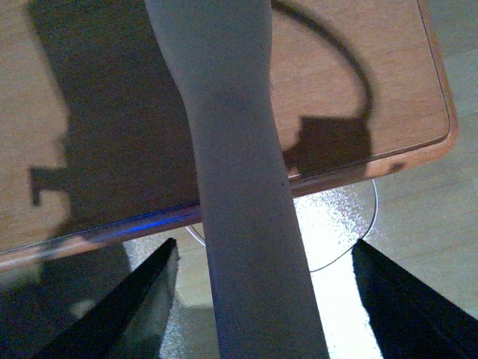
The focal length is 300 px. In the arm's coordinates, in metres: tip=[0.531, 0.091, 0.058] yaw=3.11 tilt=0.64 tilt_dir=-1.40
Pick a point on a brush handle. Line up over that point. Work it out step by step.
Brush handle: pixel (239, 187)
Going straight down, the gripper lands at: (262, 249)
Error right in the image ≈ -0.006 m
Error up in the image ≈ 0.019 m
Image right, in the arm's axes = (cos(yaw), sin(yaw)) = (cos(3.11), sin(3.11)) = (-1.000, 0.032)
Image up, in the arm's axes = (-sin(yaw), cos(yaw)) = (-0.032, -1.000)
Move = error right × image right + error up × image up = -0.006 × (-1.000, 0.032) + 0.019 × (-0.032, -1.000) = (0.005, -0.019) m
New position = tip + move = (0.531, 0.091) + (0.005, -0.019) = (0.536, 0.072) m
Length of the move = √(0.005² + (-0.019)²) = 0.01965 m
Lined up to begin with (within 0.02 m)? 0.01965 < 0.02, so yes
